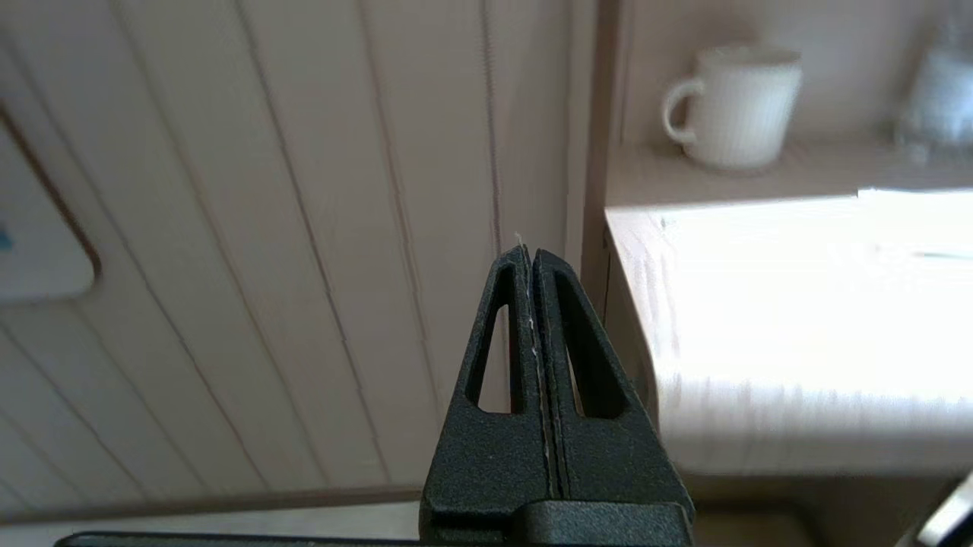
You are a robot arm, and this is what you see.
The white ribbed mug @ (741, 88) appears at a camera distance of 0.455 metres.
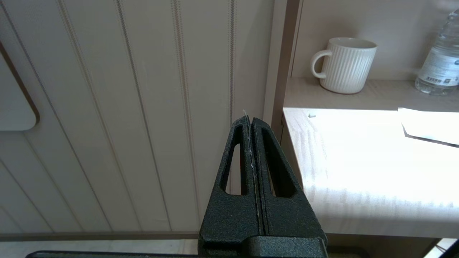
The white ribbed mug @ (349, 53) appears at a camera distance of 0.463 metres.
